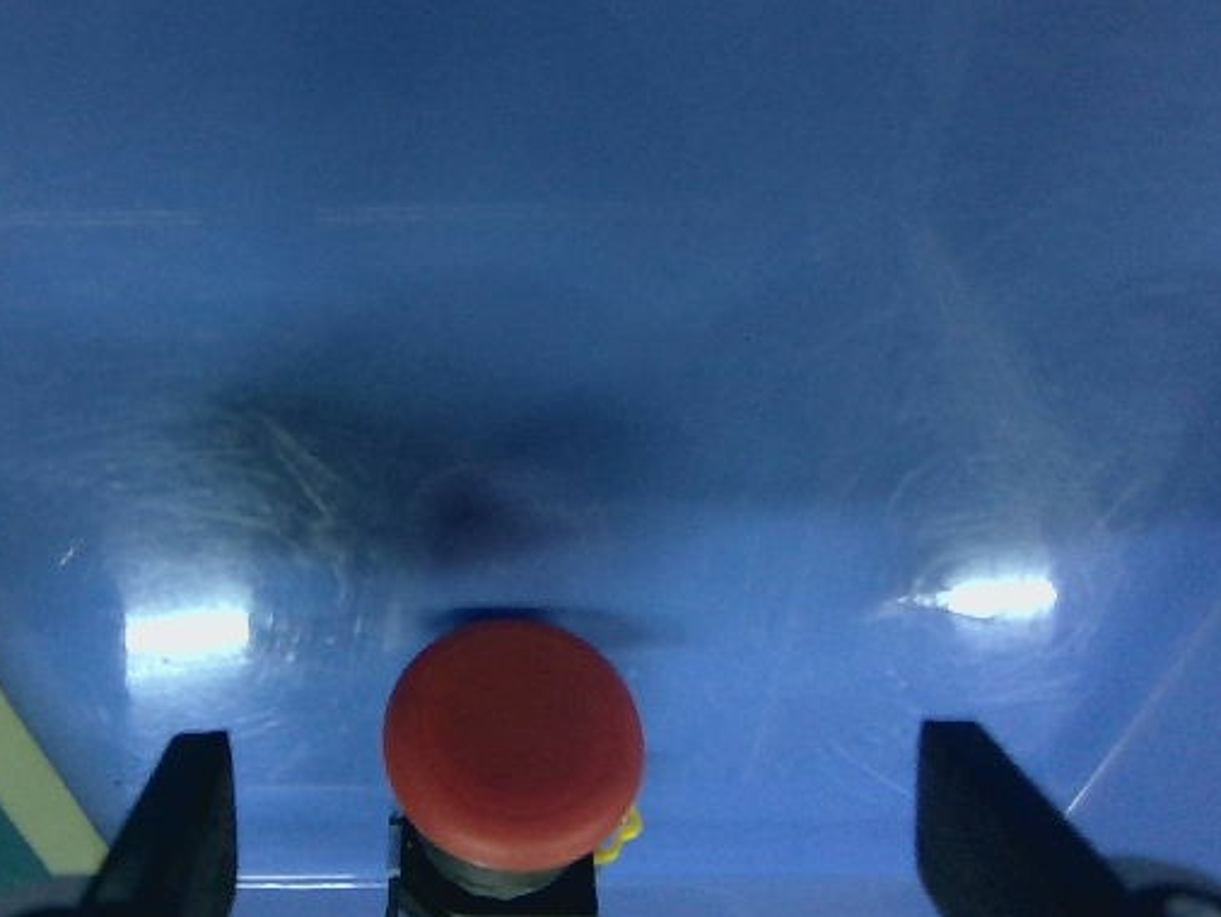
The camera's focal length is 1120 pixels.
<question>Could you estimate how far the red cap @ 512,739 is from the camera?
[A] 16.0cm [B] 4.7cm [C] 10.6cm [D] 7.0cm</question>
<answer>[A] 16.0cm</answer>
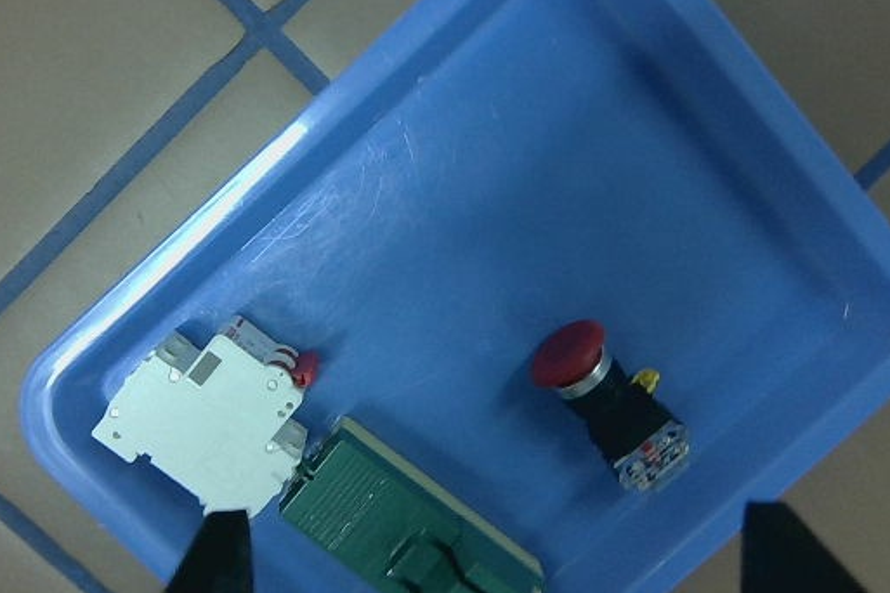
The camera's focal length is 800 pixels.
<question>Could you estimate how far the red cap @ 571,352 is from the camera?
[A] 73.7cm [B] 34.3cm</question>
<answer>[B] 34.3cm</answer>
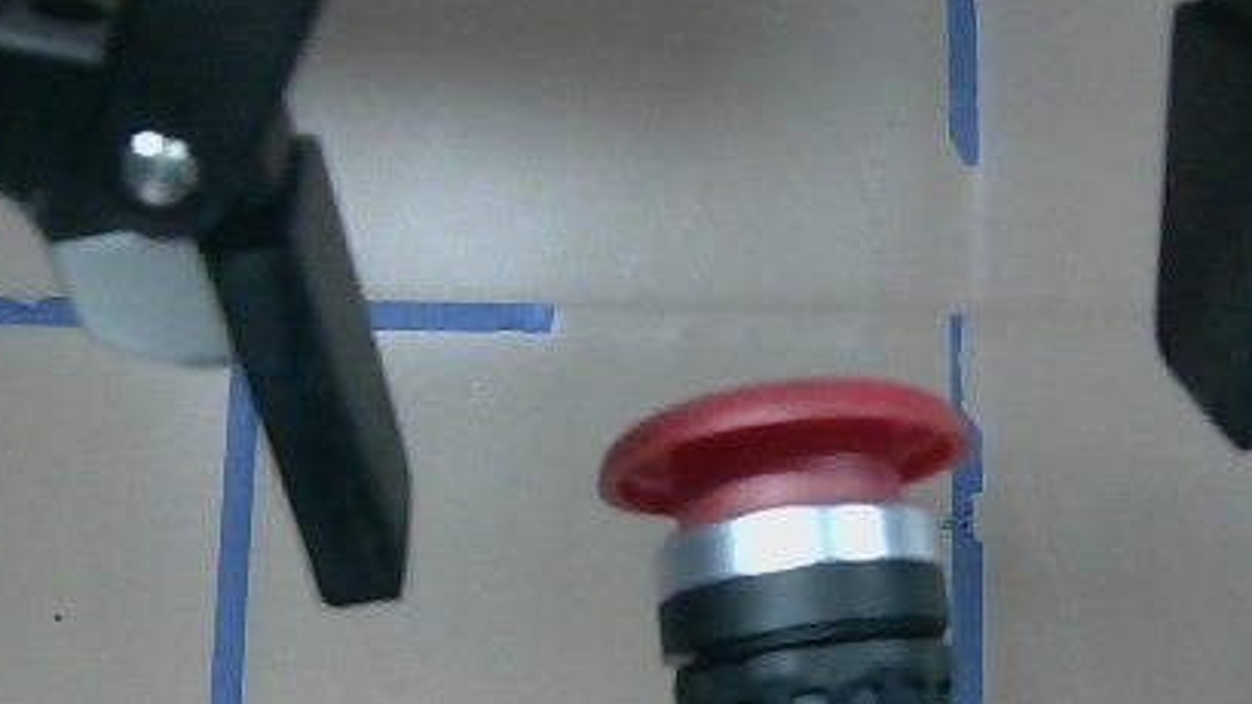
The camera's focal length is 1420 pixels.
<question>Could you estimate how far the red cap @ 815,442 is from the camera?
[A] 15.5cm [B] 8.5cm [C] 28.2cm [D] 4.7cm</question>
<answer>[A] 15.5cm</answer>
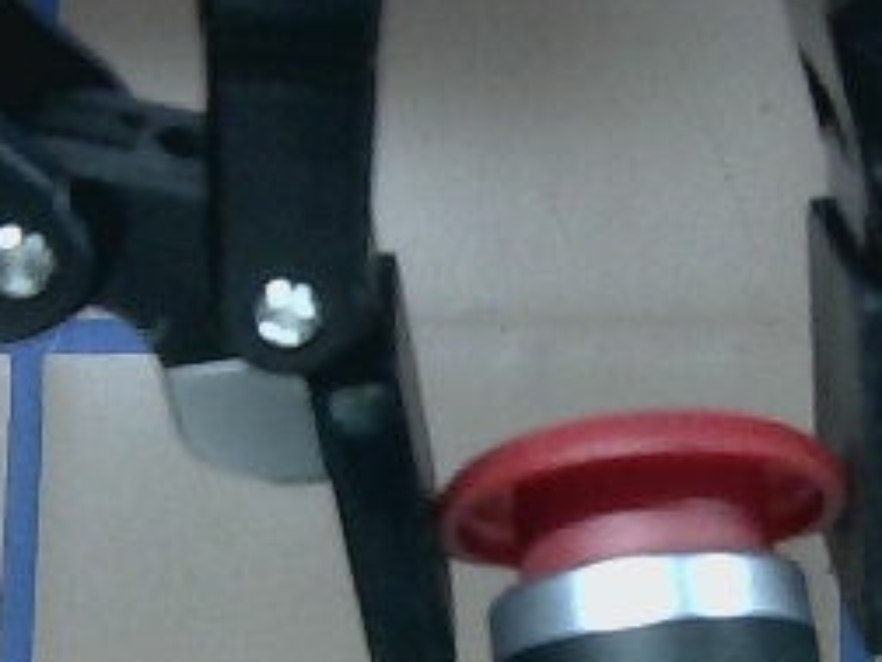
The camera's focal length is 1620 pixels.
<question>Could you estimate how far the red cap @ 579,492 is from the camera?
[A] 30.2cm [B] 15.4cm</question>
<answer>[B] 15.4cm</answer>
